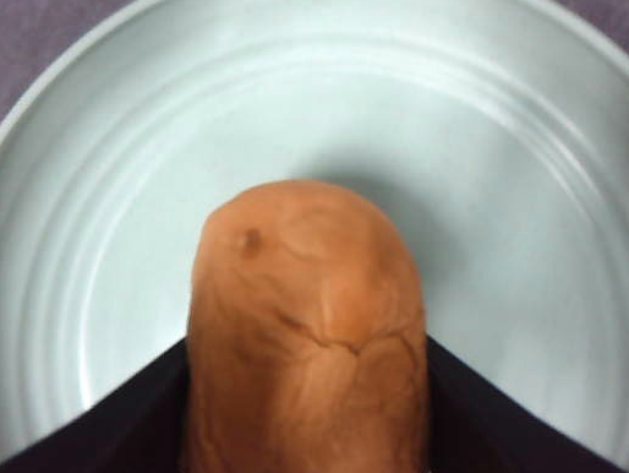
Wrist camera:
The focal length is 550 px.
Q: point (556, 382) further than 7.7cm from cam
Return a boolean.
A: true
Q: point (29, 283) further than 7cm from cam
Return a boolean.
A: true
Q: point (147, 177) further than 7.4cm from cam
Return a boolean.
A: true
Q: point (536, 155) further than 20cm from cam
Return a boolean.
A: false
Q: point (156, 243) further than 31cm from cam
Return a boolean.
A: false
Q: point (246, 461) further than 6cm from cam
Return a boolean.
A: true
